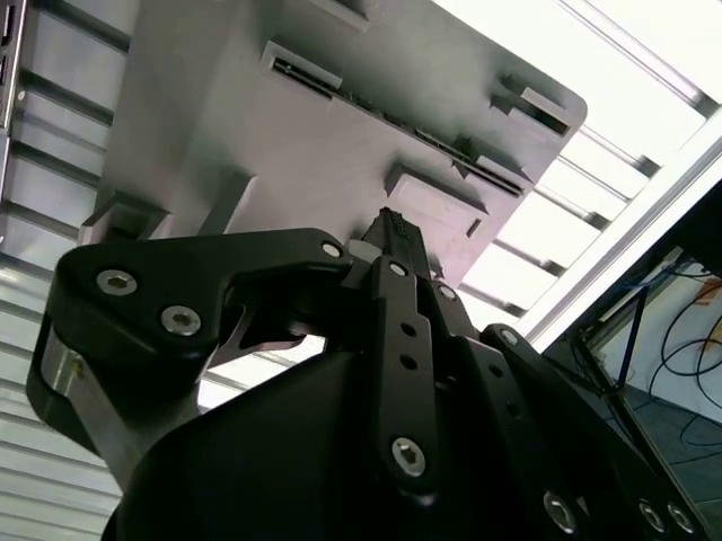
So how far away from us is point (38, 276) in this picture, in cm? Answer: about 28.3 cm
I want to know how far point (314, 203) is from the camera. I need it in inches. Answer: about 10.0 in
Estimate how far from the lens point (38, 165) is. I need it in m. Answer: about 0.244 m
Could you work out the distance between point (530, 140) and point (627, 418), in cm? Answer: about 110.8 cm
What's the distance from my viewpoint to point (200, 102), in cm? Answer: about 22.2 cm
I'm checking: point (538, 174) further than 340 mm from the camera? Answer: no
